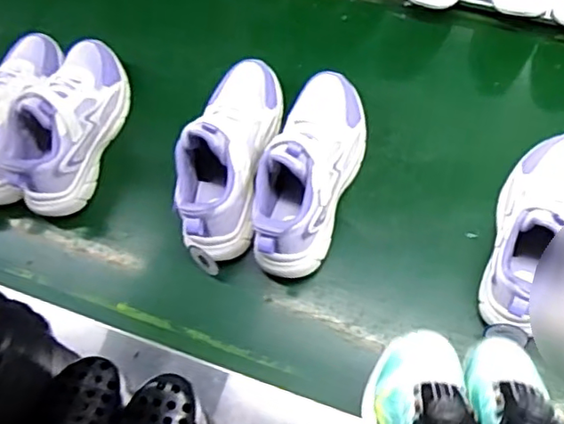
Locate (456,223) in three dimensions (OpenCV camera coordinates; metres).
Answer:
(0.220, 0.016, 0.714)

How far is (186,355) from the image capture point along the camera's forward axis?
2.222 feet

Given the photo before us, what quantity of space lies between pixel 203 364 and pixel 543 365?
0.382 meters

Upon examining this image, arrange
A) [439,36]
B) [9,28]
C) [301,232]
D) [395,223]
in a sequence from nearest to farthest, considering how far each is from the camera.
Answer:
1. [301,232]
2. [395,223]
3. [439,36]
4. [9,28]

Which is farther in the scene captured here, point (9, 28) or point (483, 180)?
point (9, 28)

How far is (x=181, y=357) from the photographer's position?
26.19 inches

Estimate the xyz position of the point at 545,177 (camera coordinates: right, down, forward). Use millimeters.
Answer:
(302, -38, 648)

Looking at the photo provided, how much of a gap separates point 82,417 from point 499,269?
1.405 feet

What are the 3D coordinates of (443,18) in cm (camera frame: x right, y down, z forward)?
(22.9, -26.7, 82.3)

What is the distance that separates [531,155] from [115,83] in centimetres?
55.9

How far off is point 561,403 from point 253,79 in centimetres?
53.7

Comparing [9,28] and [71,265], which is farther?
[9,28]

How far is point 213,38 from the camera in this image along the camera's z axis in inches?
42.00

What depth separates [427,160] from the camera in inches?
29.67

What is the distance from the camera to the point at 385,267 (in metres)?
0.701

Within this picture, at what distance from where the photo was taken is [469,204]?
72.4cm

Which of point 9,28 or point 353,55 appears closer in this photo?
point 353,55

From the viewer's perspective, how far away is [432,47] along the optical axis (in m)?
0.822

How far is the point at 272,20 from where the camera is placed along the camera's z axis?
1.028 metres

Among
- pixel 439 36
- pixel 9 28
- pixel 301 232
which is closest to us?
pixel 301 232

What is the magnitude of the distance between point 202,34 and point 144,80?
0.252m

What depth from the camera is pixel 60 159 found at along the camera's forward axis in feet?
2.464

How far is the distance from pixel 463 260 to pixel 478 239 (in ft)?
0.107
